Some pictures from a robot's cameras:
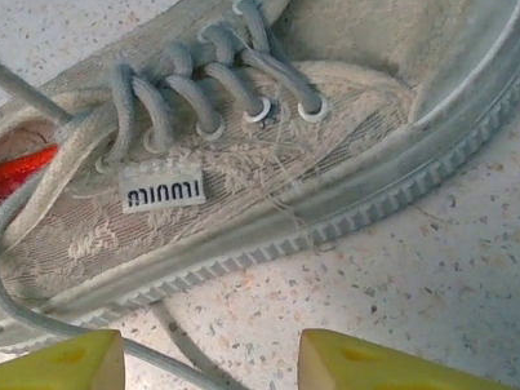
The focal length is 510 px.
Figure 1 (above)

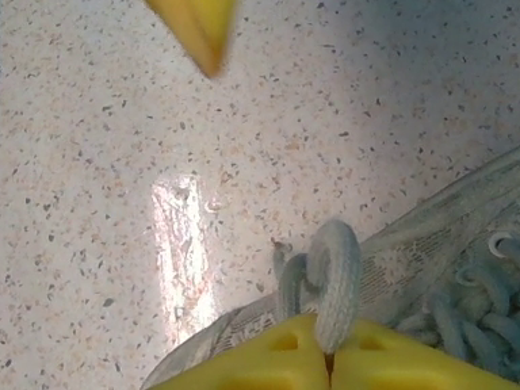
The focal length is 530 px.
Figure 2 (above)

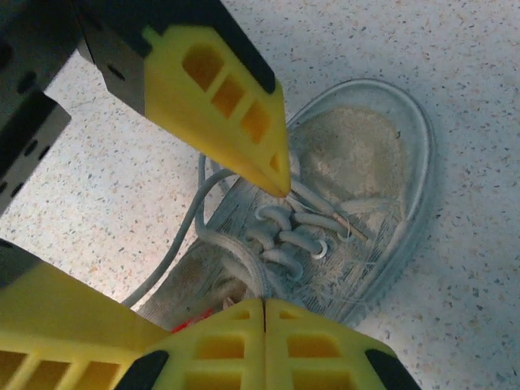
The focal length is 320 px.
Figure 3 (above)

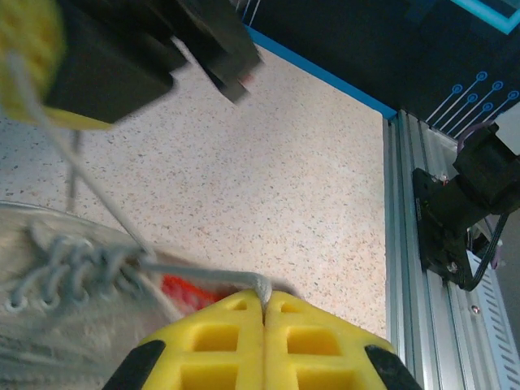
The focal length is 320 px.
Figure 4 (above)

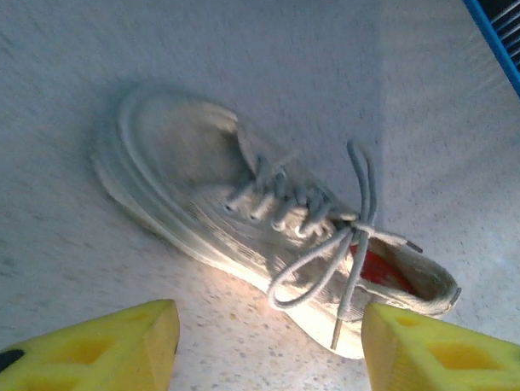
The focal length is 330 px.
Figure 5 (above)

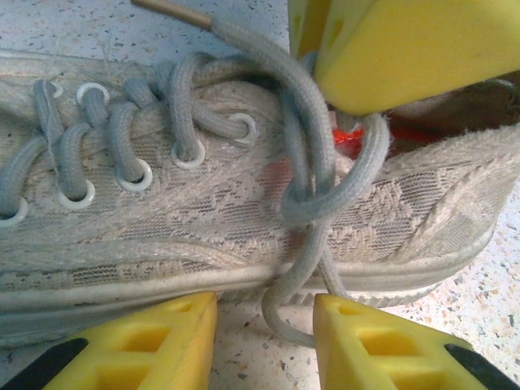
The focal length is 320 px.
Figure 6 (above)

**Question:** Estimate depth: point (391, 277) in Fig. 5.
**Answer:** 21.2 cm

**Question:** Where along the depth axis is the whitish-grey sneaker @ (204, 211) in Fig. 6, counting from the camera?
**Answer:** 8.4 cm

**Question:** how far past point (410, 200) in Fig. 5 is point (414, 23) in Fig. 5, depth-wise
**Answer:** 12.8 cm

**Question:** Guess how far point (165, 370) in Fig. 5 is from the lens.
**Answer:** 8.7 cm

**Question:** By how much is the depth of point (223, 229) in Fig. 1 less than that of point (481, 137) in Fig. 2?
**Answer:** 6.9 cm

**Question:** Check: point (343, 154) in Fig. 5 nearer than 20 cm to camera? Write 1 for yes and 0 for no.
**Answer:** 0

